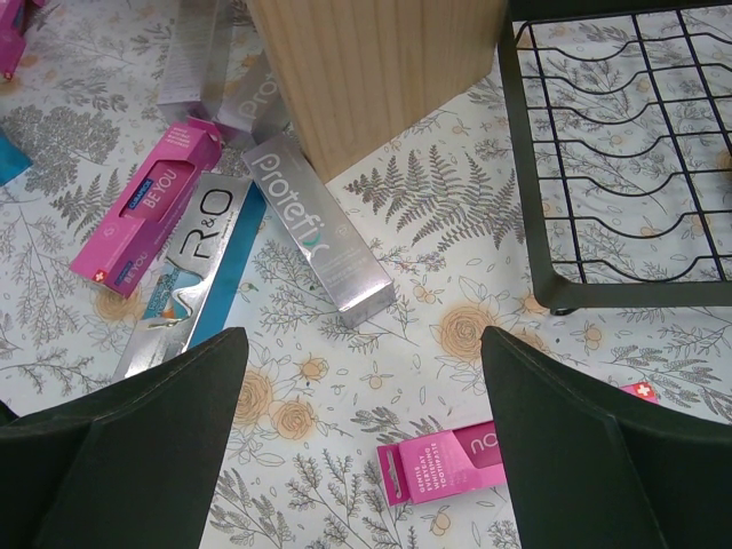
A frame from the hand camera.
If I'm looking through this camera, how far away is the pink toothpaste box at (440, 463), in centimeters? 27
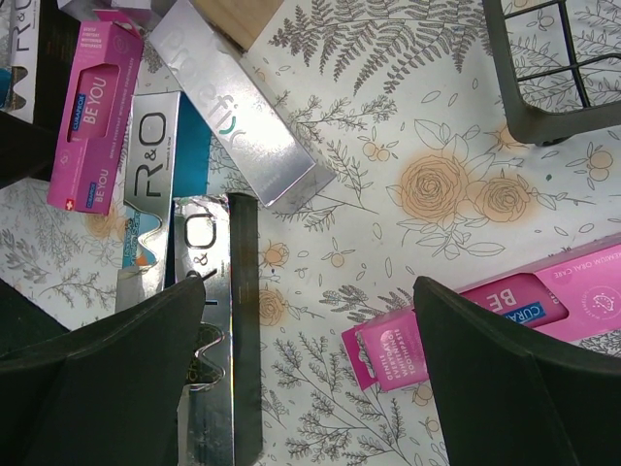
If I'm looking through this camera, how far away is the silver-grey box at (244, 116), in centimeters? 25
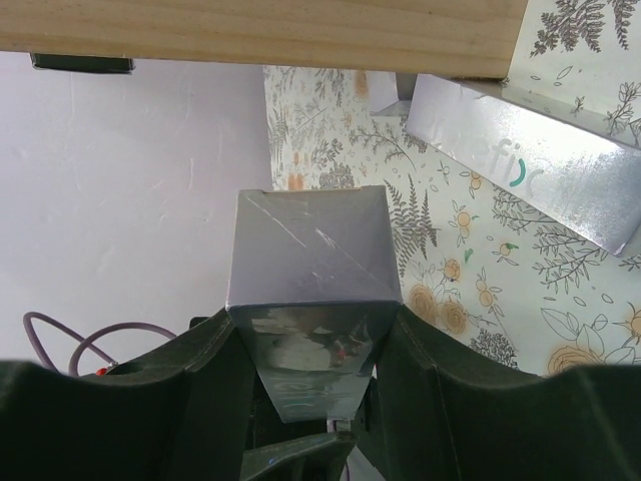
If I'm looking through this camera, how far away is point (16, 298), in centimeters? 69
